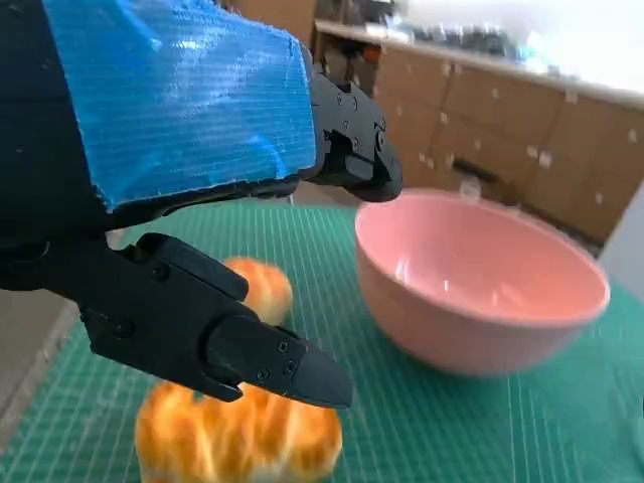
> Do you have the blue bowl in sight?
no
> Any pink bowl in view?
yes
> Say the depth of the round roll at [260, 289]. Give it in inches. Roughly is fine.
12 inches
